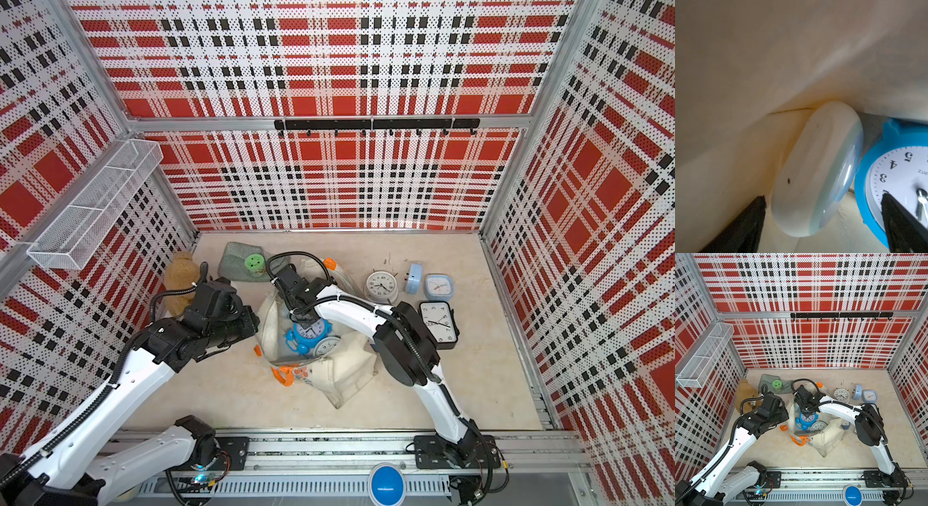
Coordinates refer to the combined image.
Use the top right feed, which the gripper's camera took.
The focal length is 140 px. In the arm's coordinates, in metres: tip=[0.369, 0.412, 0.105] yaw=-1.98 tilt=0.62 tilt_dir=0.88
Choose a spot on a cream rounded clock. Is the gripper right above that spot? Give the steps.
Cream rounded clock: at (815, 175)
Where the gripper would land: (821, 205)
Gap right in the picture ≈ -0.005 m
Gap up in the picture ≈ 0.020 m
Picture right, in the arm's axes = (cos(yaw), sin(yaw)) = (cos(-1.98), sin(-1.98)) = (-0.398, -0.917)
Picture up, in the arm's axes = (-sin(yaw), cos(yaw)) = (0.917, -0.398)
Move = gap right × picture right + gap up × picture up = -0.005 × (-0.398, -0.917) + 0.020 × (0.917, -0.398) = (0.020, -0.003) m
Target = tip + move = (0.369, 0.412) + (0.020, -0.003) = (0.389, 0.409) m
Length of the move = √(0.020² + (-0.003)²) = 0.02022 m
Lined up (within 0.02 m)? 0.02022 ≥ 0.02, so no
